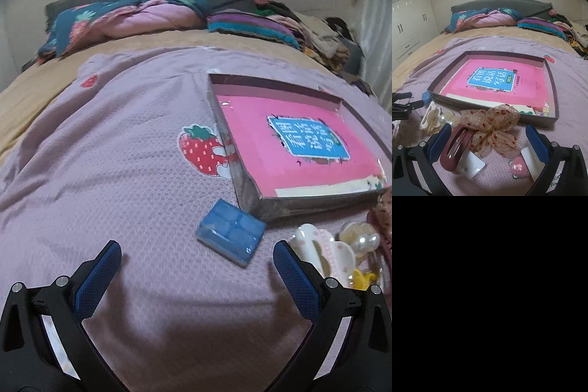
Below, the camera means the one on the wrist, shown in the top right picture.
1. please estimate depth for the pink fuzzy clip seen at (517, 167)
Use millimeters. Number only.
101
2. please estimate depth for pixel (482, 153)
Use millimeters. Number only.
136
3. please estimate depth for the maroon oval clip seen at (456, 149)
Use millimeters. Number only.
119
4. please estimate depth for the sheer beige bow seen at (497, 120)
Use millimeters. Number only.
133
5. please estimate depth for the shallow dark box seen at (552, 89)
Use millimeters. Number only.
181
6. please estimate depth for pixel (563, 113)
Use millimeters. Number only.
162
